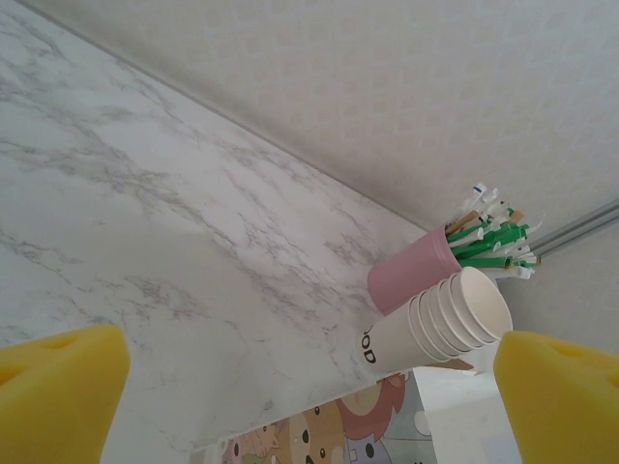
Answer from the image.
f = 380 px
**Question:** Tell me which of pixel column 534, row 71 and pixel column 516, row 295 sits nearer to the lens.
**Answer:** pixel column 534, row 71

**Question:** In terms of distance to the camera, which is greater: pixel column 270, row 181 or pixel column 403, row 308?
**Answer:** pixel column 270, row 181

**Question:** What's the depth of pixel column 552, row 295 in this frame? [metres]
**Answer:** 0.881

